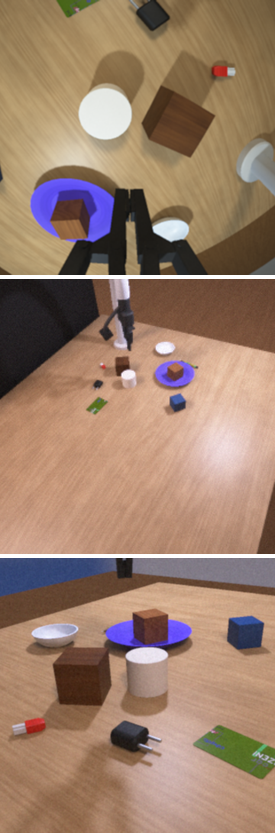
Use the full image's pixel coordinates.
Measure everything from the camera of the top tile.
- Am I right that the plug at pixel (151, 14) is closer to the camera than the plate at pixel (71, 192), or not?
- yep
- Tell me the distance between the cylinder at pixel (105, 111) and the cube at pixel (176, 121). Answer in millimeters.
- Somewhere around 82 mm.
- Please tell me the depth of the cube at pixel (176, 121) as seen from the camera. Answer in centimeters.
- Roughly 20.9 cm from the viewpoint.
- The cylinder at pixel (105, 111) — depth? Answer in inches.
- 8.0 in from the camera.
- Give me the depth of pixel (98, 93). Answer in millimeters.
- Around 194 mm.
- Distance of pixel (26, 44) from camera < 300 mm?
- yep
